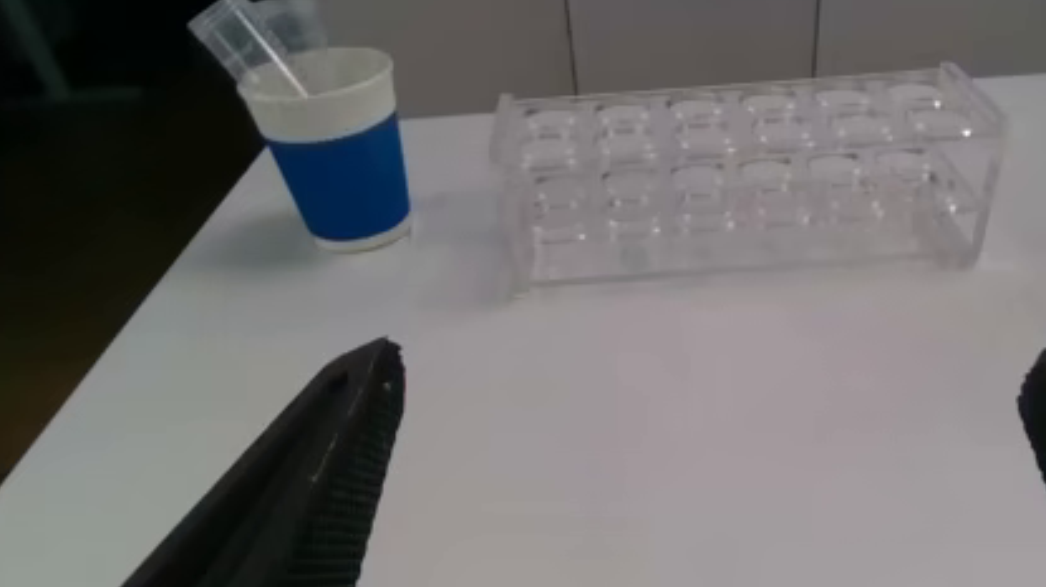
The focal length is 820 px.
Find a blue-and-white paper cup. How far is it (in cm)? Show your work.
Pixel: (328, 129)
Endpoints: (312, 50), (337, 248)
Apparent size = √((337 - 312)² + (248 - 50)²) = 200 px
Actual size ≈ 10.6 cm
Distance from the camera = focal length × actual size / apparent size = 820 × 10.6 / 200 = 43.5 cm
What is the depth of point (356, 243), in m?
0.453
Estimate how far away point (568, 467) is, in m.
0.320
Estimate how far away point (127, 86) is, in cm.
294.1
